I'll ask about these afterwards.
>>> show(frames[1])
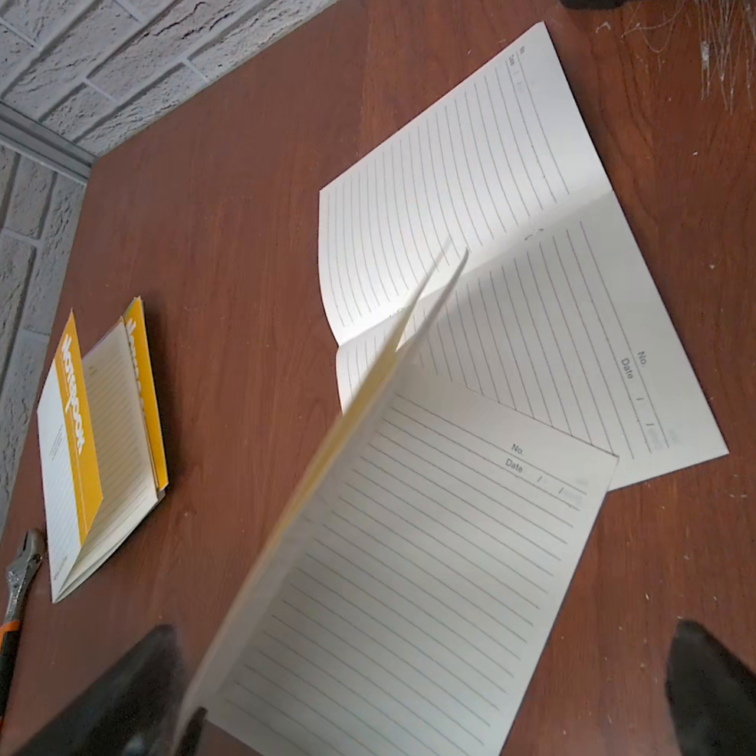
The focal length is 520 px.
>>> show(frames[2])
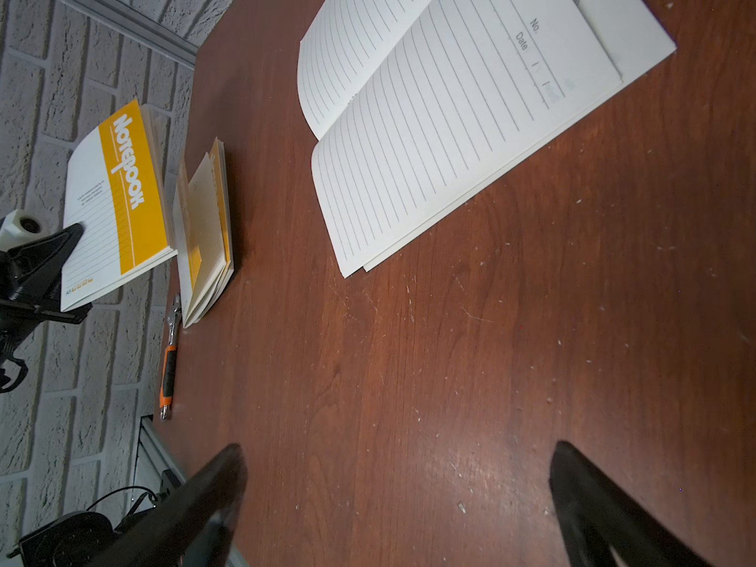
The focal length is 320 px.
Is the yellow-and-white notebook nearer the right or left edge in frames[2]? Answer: Left
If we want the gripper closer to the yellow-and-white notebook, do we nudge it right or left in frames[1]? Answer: Left
